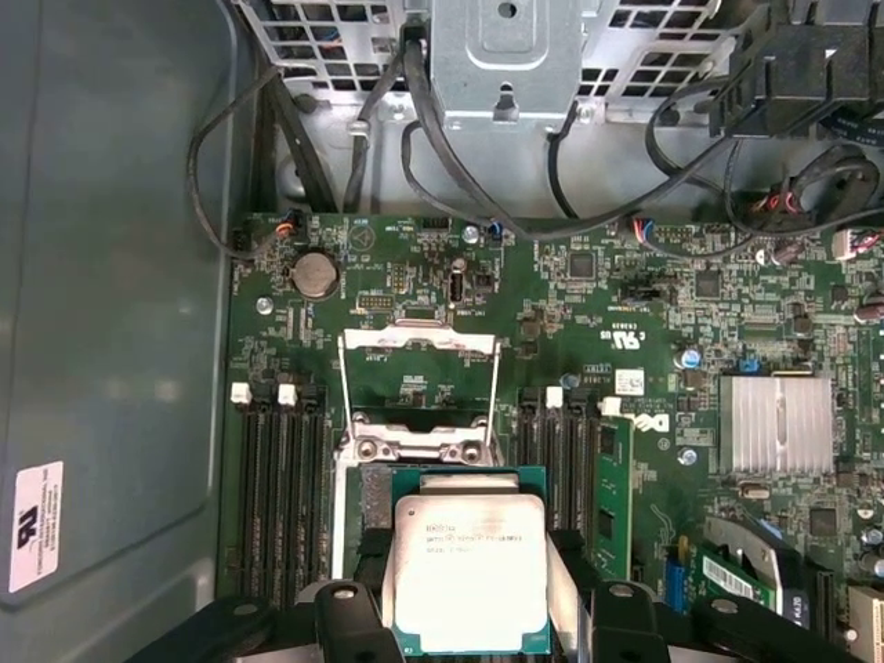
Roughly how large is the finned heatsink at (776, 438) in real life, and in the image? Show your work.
Actual size: about 4.1 cm
Edge pixels: (776, 377), (776, 473)
Size in pixels = 473 - 377 = 96 px
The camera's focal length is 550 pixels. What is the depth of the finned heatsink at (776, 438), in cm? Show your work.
Depth = focal length * actual size / size in pixels = 550 * 4.1 / 96 = 23.5 cm
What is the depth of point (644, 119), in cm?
27.4
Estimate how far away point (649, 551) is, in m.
0.24
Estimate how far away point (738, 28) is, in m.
0.21
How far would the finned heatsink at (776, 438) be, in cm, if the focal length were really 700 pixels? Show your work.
Depth = focal length * actual size / size in pixels = 700 * 4.1 / 96 = 29.9 cm
